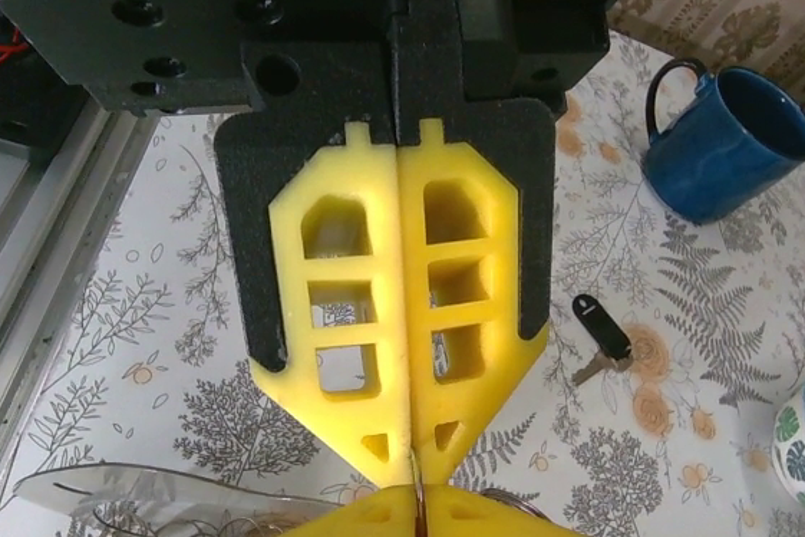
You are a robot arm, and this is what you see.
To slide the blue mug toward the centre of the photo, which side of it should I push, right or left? Right
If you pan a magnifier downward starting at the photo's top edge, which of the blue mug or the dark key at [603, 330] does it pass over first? The blue mug
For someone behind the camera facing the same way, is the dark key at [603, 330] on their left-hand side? No
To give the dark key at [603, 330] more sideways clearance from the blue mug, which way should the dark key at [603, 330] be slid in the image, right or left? Left
